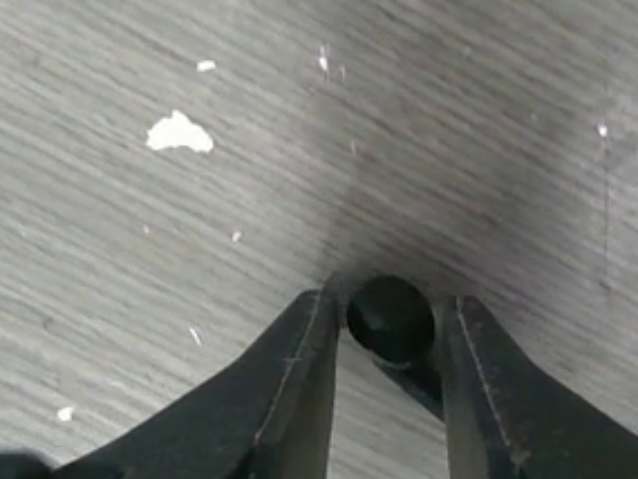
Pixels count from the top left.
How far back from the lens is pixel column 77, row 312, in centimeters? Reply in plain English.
About 16.3 cm from the camera.

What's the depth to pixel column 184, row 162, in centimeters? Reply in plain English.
Looks like 14.6 cm.

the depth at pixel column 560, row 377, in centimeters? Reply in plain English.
Estimated at 15.2 cm.

